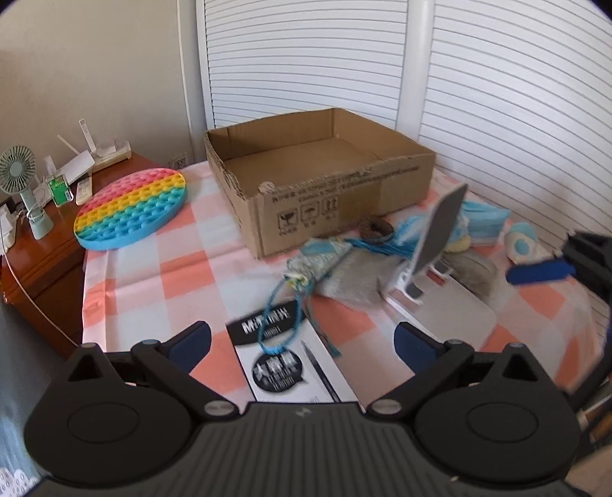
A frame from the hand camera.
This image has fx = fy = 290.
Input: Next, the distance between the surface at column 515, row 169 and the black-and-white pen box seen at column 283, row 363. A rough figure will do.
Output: roughly 51 centimetres
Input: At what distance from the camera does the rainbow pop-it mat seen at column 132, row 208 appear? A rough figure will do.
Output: Estimated at 36 centimetres.
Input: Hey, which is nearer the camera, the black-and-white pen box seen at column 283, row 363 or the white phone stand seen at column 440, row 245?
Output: That's the black-and-white pen box.
